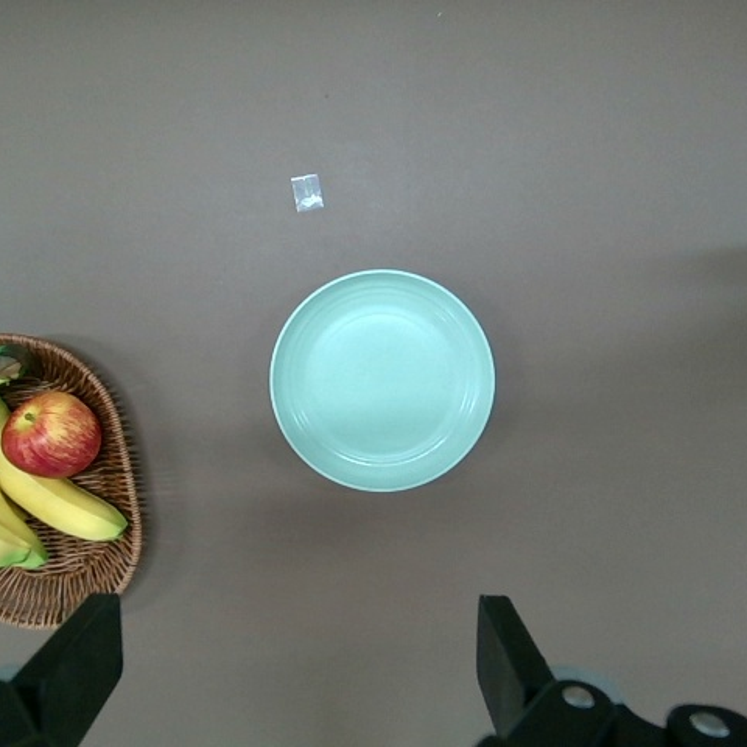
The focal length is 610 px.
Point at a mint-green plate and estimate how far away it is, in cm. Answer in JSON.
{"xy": [382, 377], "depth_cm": 54.9}
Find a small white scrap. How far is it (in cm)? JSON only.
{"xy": [308, 198], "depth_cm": 53.3}
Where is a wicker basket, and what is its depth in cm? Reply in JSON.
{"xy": [21, 598], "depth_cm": 57.7}
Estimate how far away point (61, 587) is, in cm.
57.9
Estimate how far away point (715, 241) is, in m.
0.526
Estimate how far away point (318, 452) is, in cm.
54.9
